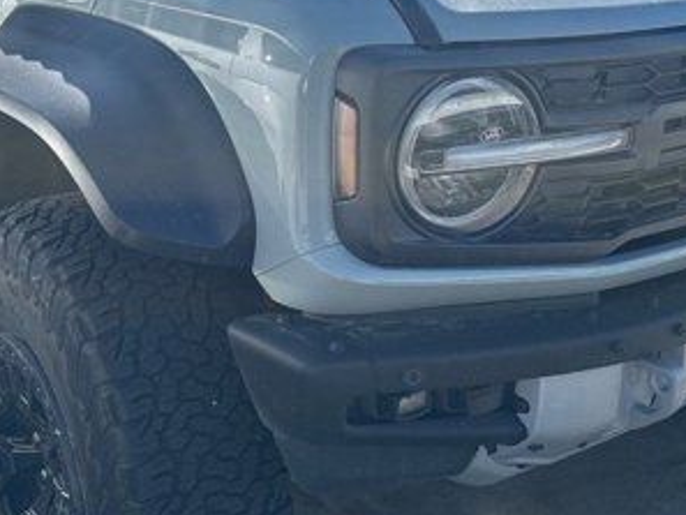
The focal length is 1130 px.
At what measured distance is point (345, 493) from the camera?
6.60 feet

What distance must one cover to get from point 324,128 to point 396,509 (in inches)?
62.5

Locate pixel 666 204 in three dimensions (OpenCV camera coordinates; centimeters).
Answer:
(58, -10, 205)

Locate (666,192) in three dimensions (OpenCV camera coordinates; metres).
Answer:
(0.57, -0.12, 2.03)

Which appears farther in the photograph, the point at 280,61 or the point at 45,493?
the point at 45,493

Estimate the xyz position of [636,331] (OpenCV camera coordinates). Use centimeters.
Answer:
(50, 12, 198)

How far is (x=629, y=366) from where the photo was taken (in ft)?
6.78

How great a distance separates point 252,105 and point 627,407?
863 mm

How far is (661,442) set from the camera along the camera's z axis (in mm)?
3498

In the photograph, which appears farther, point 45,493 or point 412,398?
point 45,493

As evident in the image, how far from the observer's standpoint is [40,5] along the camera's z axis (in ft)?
7.80

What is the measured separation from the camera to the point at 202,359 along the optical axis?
204cm

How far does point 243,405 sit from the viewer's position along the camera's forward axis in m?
2.06

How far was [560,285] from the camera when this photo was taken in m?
1.94

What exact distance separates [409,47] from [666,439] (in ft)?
6.97

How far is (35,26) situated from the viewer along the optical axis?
2336 millimetres

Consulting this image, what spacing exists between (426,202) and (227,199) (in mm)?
337

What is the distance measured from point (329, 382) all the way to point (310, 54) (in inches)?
20.4

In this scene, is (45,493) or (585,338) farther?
(45,493)

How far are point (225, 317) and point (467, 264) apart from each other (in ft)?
1.58

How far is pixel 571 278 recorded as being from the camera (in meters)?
1.94
